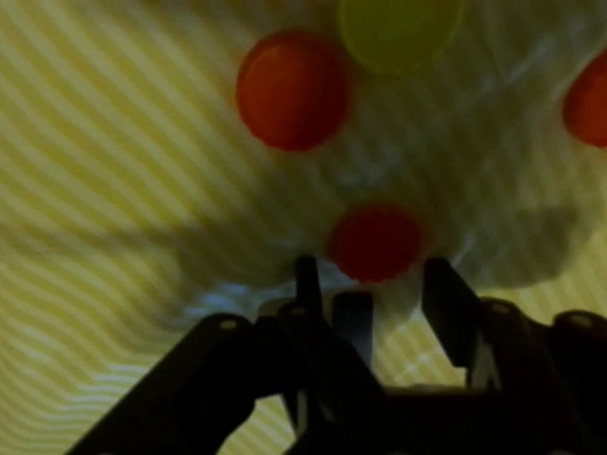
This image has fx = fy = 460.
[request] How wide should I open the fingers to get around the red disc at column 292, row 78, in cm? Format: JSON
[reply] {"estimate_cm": 3.1}
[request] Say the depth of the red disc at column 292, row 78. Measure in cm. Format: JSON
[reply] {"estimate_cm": 12.5}
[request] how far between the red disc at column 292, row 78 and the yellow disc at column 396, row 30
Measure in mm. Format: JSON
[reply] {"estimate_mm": 30}
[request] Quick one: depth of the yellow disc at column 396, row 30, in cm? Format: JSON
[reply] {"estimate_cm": 12.0}
